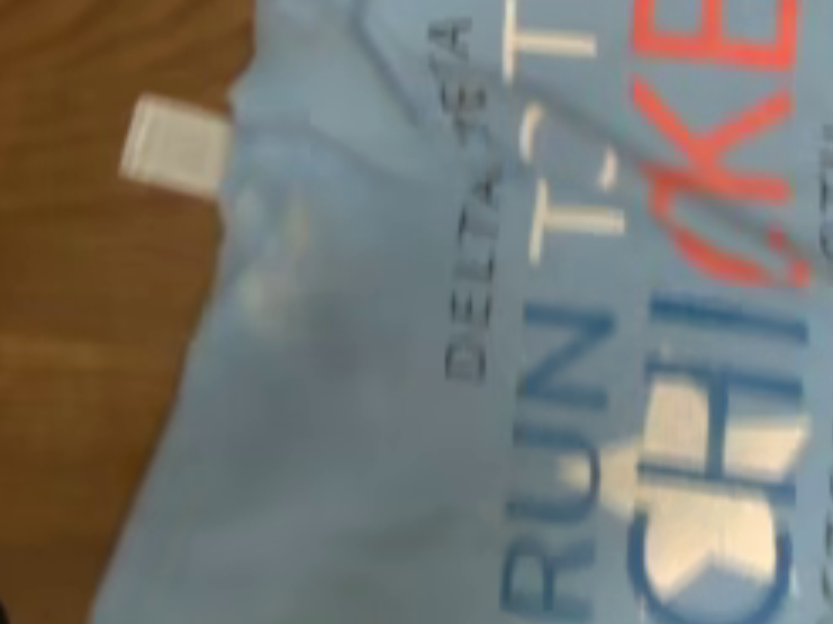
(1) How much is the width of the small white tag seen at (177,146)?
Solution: 3.4 centimetres.
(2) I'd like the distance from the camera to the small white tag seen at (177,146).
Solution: 37.6 centimetres.
